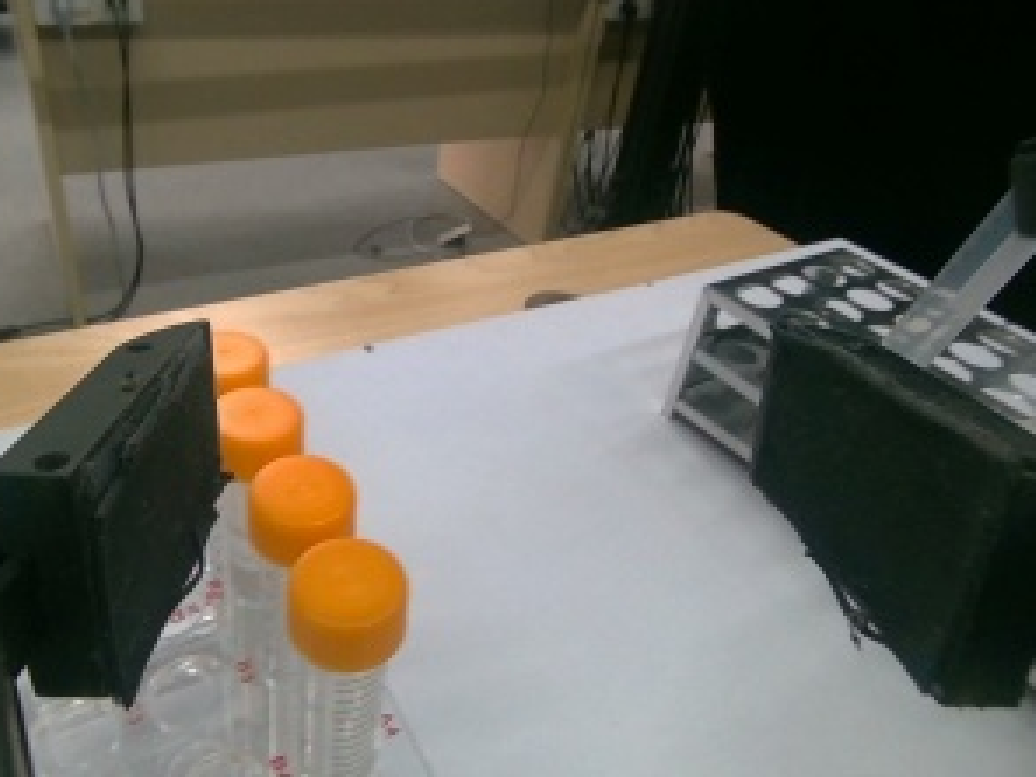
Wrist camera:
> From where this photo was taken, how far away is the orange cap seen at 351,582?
13.0 cm
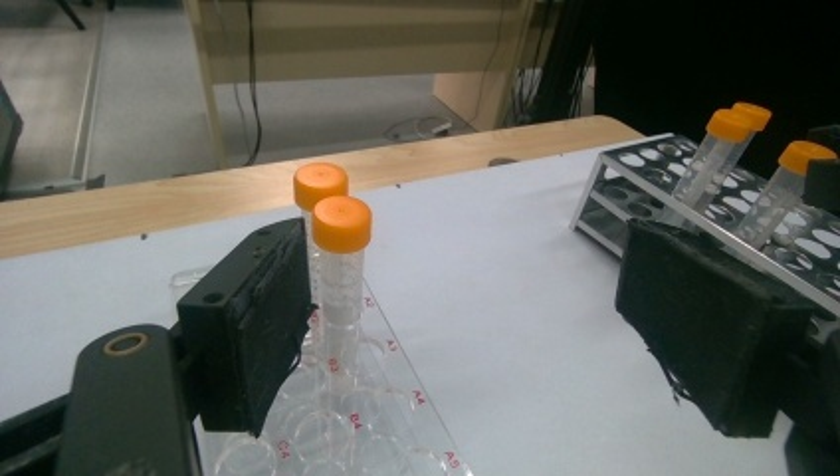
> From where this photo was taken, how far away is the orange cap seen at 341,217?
14.8 cm
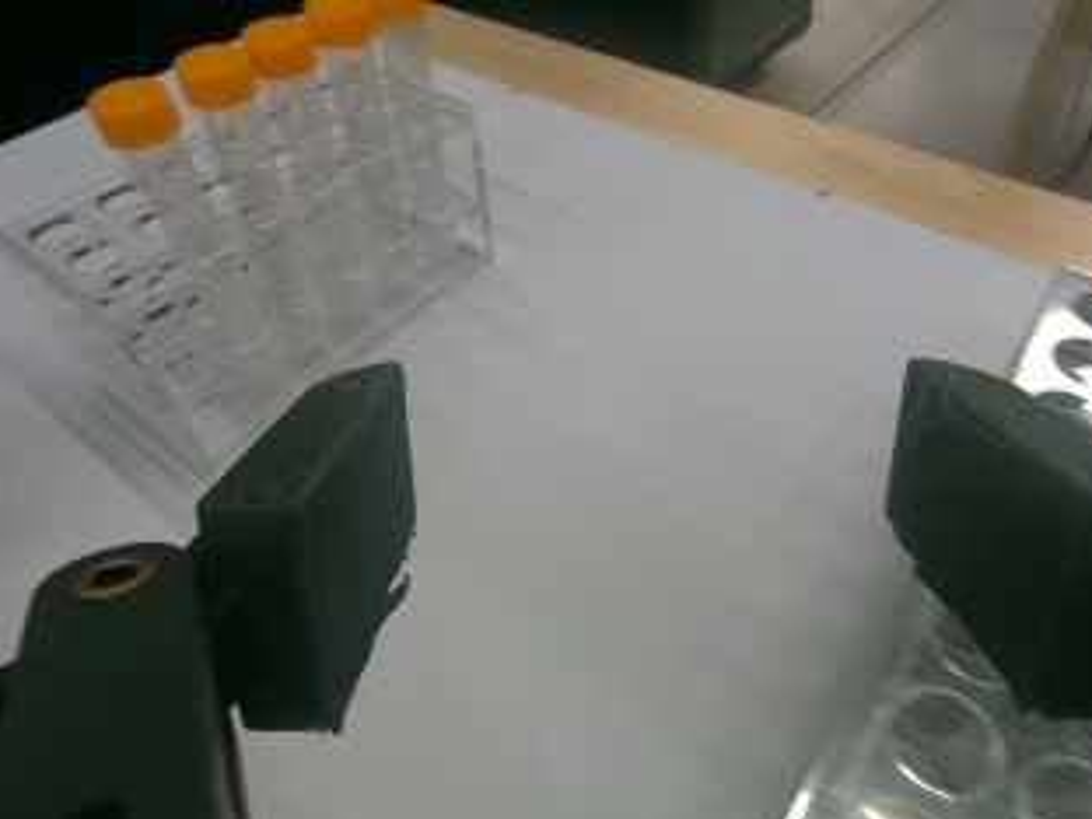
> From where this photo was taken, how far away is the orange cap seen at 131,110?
20.1 cm
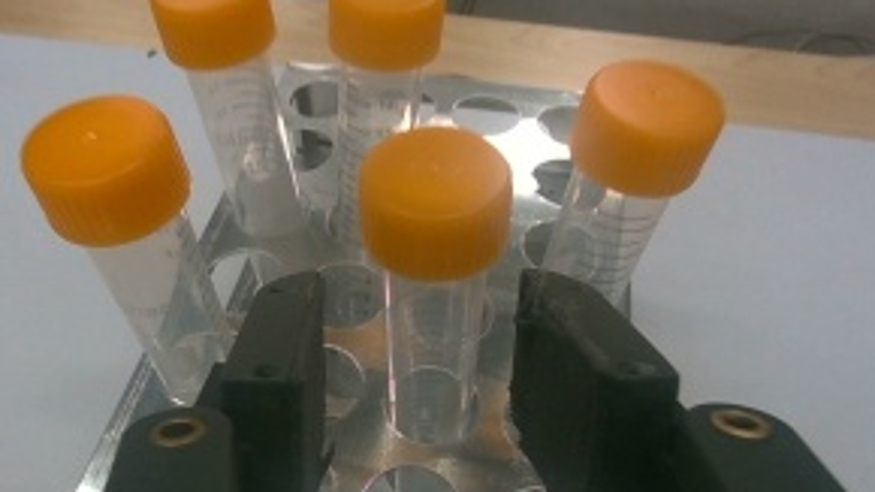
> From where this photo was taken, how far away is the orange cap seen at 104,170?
8.5 cm
